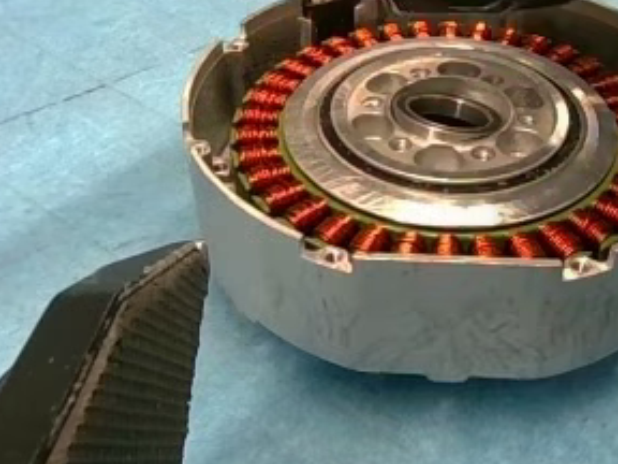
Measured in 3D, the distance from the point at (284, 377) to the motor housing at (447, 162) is 4.5 cm.
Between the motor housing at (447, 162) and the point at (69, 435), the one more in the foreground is the point at (69, 435).
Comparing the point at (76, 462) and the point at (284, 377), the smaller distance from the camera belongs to the point at (76, 462).
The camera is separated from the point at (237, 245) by 13.0 cm.
